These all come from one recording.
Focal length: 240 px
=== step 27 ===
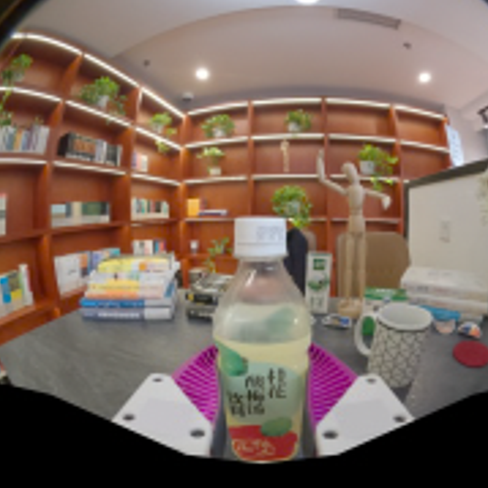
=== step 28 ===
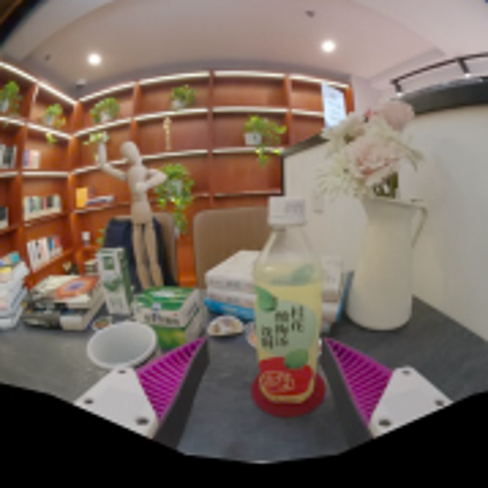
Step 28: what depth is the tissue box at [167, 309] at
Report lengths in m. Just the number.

0.30

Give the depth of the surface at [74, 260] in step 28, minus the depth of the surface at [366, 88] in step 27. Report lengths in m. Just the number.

0.39

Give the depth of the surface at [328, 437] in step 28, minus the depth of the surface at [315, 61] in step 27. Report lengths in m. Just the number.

-1.49

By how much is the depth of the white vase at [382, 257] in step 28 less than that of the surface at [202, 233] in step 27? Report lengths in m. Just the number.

2.60

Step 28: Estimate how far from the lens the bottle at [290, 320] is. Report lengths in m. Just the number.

0.17

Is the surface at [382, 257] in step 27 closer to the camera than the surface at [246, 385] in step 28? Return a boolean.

False

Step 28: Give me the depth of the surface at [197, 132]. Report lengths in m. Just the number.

2.28

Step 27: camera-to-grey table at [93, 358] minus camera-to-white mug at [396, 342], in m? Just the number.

0.08

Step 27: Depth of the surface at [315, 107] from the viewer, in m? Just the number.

2.32

